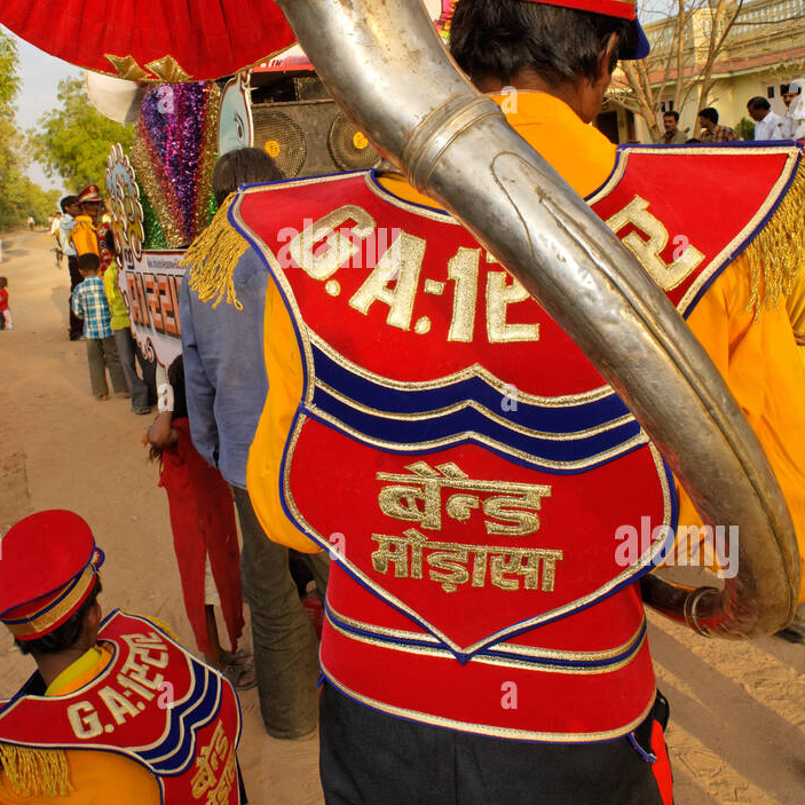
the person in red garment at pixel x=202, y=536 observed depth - 2.95 metres
